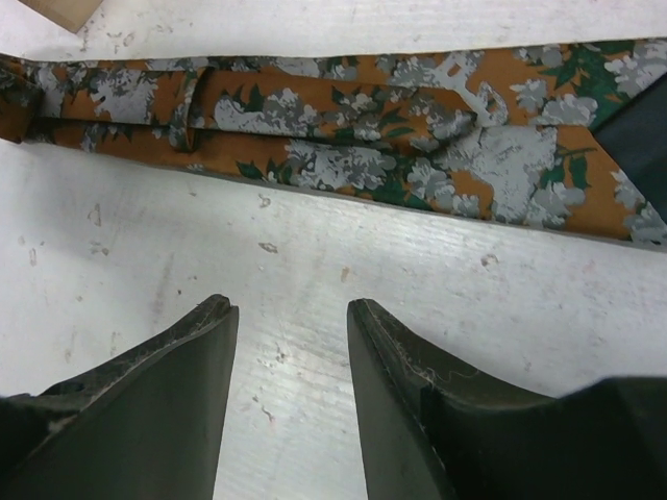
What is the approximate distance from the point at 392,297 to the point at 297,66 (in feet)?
0.41

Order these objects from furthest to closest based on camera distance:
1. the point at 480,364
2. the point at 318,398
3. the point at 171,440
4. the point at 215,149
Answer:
1. the point at 215,149
2. the point at 318,398
3. the point at 480,364
4. the point at 171,440

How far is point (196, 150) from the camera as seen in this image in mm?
235

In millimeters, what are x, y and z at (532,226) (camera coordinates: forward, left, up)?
(189, -80, 10)

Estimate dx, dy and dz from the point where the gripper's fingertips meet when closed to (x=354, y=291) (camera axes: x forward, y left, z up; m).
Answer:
(0.062, -0.024, -0.001)

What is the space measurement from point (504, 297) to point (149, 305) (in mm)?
183

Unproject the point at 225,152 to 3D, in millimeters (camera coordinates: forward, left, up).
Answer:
(229, 56, 50)

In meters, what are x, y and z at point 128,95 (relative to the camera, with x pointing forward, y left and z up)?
(0.250, 0.118, 0.089)

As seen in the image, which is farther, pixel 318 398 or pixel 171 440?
pixel 318 398

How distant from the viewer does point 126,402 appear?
61mm

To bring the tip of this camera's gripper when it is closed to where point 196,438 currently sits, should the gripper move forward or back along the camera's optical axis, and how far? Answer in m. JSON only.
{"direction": "back", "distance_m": 0.053}

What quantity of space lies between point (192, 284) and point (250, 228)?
0.150ft

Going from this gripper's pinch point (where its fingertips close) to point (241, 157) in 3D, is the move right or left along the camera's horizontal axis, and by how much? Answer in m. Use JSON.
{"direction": "left", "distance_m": 0.032}

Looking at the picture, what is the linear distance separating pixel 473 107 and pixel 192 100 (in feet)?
0.45

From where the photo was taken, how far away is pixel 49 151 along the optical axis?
0.29 metres

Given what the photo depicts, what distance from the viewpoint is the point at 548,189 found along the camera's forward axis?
188mm

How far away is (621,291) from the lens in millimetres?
178

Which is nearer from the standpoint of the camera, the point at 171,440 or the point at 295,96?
the point at 171,440

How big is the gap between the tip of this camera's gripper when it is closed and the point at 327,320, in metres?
0.07

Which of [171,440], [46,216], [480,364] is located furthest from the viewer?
[46,216]

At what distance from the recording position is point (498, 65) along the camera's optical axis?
0.647 ft

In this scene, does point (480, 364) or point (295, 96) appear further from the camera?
point (295, 96)

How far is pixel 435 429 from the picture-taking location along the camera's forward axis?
0.195 ft

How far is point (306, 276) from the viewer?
0.719ft

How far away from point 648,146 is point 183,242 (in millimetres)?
214

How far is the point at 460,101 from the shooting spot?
19.6cm

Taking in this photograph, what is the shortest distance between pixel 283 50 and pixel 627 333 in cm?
20.1
